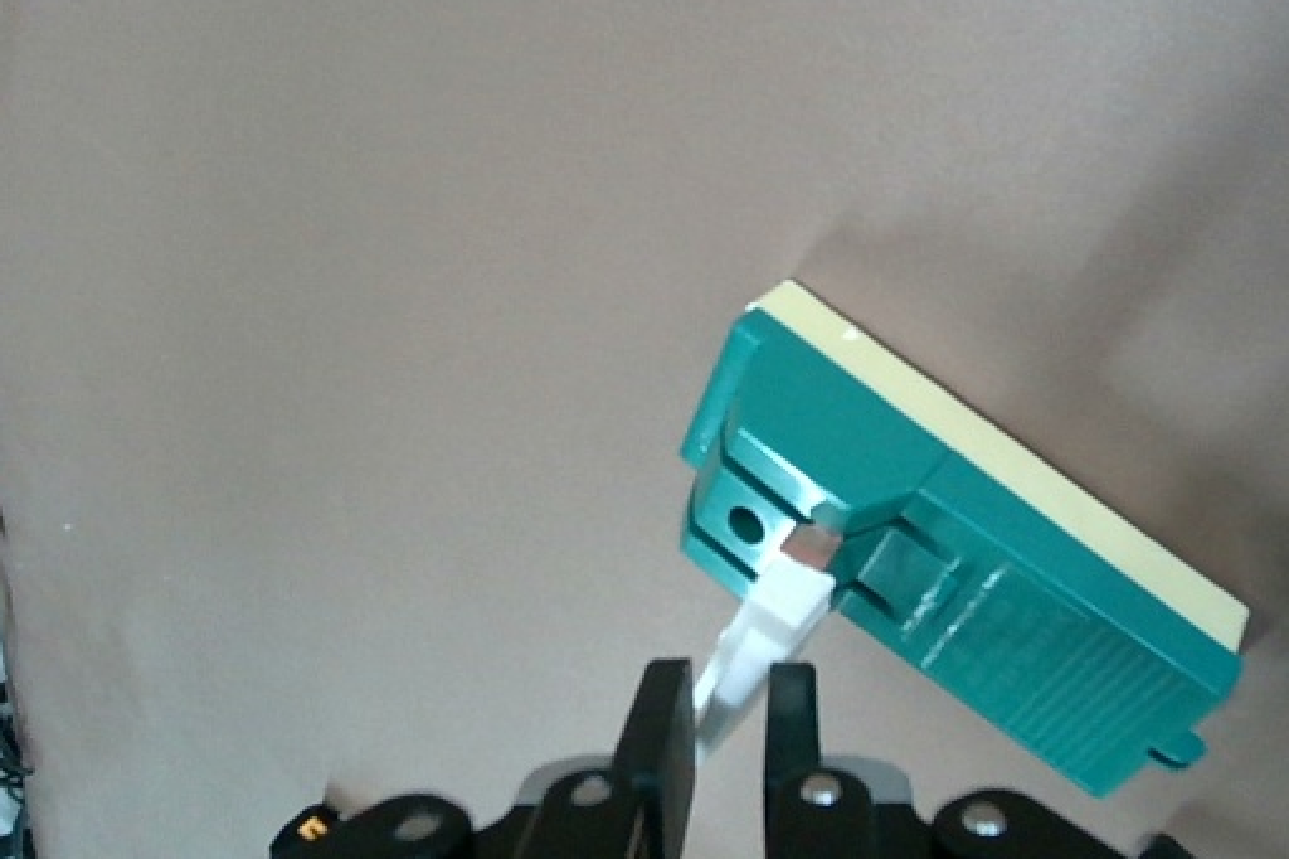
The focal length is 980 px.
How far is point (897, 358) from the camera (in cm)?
21.3
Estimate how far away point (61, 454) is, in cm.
47.4
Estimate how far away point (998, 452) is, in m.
0.20
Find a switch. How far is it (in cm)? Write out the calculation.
Pixel: (915, 568)
Edges: (871, 549), (937, 608)
Size in pixels = √((937 − 871)² + (608 − 549)²) = 89 px
Physical size ≈ 1.7 cm
Depth = focal length × physical size / size in pixels = 980 × 1.7 / 89 = 18.7 cm
